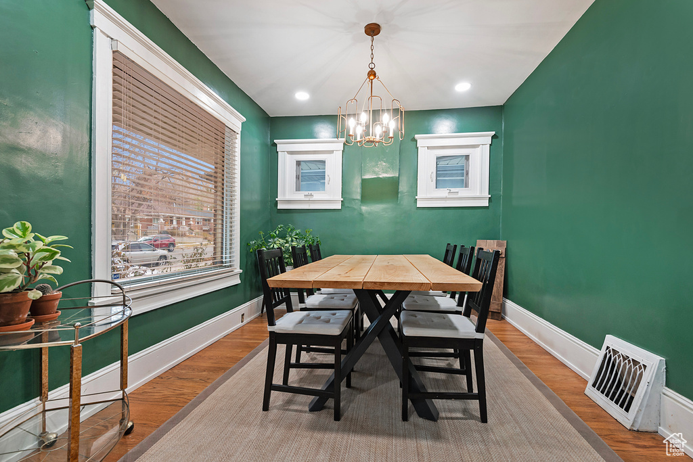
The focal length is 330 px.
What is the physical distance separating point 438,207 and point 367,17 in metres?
2.46

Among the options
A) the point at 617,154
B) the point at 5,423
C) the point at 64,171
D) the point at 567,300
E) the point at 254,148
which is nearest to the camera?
the point at 5,423

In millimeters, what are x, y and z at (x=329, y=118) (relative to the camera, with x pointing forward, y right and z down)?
(4453, -235, -1542)

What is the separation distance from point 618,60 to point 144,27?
310 cm

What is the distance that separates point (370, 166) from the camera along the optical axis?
14.2 ft

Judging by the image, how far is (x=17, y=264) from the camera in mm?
1115

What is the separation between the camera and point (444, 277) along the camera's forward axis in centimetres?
174

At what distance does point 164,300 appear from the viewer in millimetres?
2385

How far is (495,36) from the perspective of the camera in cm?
266

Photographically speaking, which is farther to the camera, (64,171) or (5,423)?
(64,171)

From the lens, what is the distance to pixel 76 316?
1.41 m

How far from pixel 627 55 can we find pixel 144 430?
341 centimetres

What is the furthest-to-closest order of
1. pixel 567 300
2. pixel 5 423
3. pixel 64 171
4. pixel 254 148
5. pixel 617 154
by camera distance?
pixel 254 148 → pixel 567 300 → pixel 617 154 → pixel 64 171 → pixel 5 423

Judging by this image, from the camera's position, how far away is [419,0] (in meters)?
2.24

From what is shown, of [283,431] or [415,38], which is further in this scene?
[415,38]

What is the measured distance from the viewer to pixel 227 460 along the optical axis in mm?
1408

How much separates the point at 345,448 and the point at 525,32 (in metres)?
3.16

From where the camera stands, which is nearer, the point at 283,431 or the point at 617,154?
the point at 283,431

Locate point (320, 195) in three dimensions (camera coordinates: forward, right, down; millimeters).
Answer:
(4426, -353, -486)

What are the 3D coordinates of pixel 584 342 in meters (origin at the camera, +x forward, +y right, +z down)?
(2.32, 1.69, 0.79)

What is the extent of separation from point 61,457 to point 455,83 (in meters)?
4.07

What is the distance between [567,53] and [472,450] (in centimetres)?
294

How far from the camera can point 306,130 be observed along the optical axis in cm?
448
